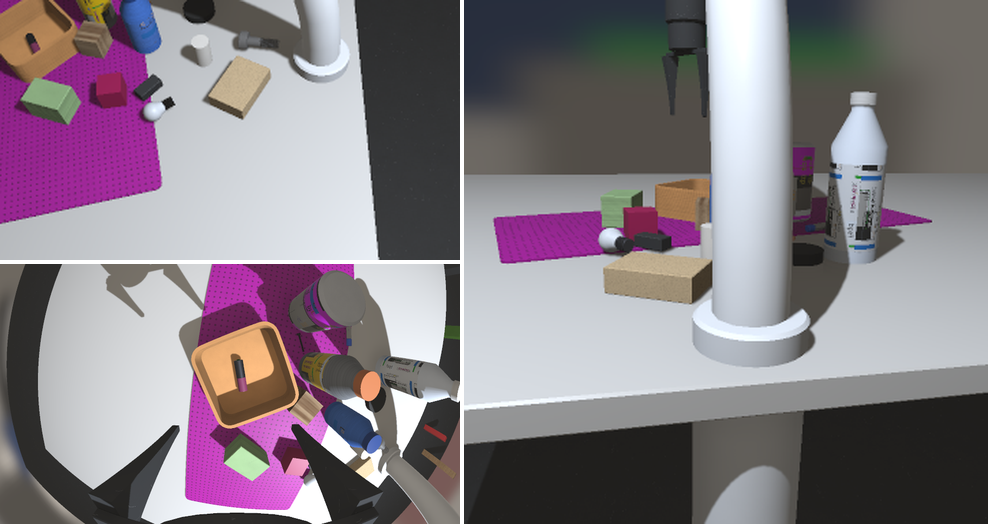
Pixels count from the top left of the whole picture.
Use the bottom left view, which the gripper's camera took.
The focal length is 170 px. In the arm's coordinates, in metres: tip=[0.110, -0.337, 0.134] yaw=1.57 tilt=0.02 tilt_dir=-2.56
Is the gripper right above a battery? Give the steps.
Battery: at (240, 375)
Where the gripper would land: (236, 386)
Gap right in the image ≈ 0.007 m
Gap up in the image ≈ 0.020 m
Image right, in the arm's axes = (cos(yaw), sin(yaw)) = (cos(1.57), sin(1.57)) = (0.001, 1.000)
Image up, in the arm's axes = (-sin(yaw), cos(yaw)) = (-1.000, 0.001)
Move = gap right × image right + gap up × image up = 0.007 × (0.001, 1.000) + 0.020 × (-1.000, 0.001) = (-0.020, 0.007) m
New position = tip + move = (0.110, -0.337) + (-0.020, 0.007) = (0.090, -0.330) m
Length of the move = √((-0.020)² + 0.007²) = 0.021 m
Lined up (within 0.02 m)? 0.021 ≥ 0.02, so no
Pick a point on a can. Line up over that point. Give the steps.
Can: at (328, 304)
Where the gripper would land: (236, 386)
Gap right in the image ≈ 0.096 m
Gap up in the image ≈ 0.111 m
Image right, in the arm's axes = (cos(yaw), sin(yaw)) = (cos(1.57), sin(1.57)) = (0.001, 1.000)
Image up, in the arm's axes = (-sin(yaw), cos(yaw)) = (-1.000, 0.001)
Move = gap right × image right + gap up × image up = 0.096 × (0.001, 1.000) + 0.111 × (-1.000, 0.001) = (-0.111, 0.096) m
New position = tip + move = (0.110, -0.337) + (-0.111, 0.096) = (-0.001, -0.241) m
Length of the move = √((-0.111)² + 0.096²) = 0.147 m
Lined up to begin with (within 0.02 m)? 0.147 ≥ 0.02, so no
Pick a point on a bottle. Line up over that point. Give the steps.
Bottle: at (339, 375)
Where the gripper would land: (236, 386)
Gap right in the image ≈ 0.114 m
Gap up in the image ≈ 0.036 m
Image right, in the arm's axes = (cos(yaw), sin(yaw)) = (cos(1.57), sin(1.57)) = (0.001, 1.000)
Image up, in the arm's axes = (-sin(yaw), cos(yaw)) = (-1.000, 0.001)
Move = gap right × image right + gap up × image up = 0.114 × (0.001, 1.000) + 0.036 × (-1.000, 0.001) = (-0.036, 0.114) m
New position = tip + move = (0.110, -0.337) + (-0.036, 0.114) = (0.074, -0.223) m
Length of the move = √((-0.036)² + 0.114²) = 0.120 m
Lined up to begin with (within 0.02 m)? 0.120 ≥ 0.02, so no
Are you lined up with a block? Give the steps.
Block: at (305, 407)
Where the gripper would land: (236, 386)
Gap right in the image ≈ 0.108 m
Gap up in the image ≈ -0.025 m
Image right, in the arm's axes = (cos(yaw), sin(yaw)) = (cos(1.57), sin(1.57)) = (0.001, 1.000)
Image up, in the arm's axes = (-sin(yaw), cos(yaw)) = (-1.000, 0.001)
Move = gap right × image right + gap up × image up = 0.108 × (0.001, 1.000) + (-0.025) × (-1.000, 0.001) = (0.025, 0.108) m
New position = tip + move = (0.110, -0.337) + (0.025, 0.108) = (0.135, -0.229) m
Length of the move = √(0.025² + 0.108²) = 0.111 m
Lined up (within 0.02 m)? 0.111 ≥ 0.02, so no
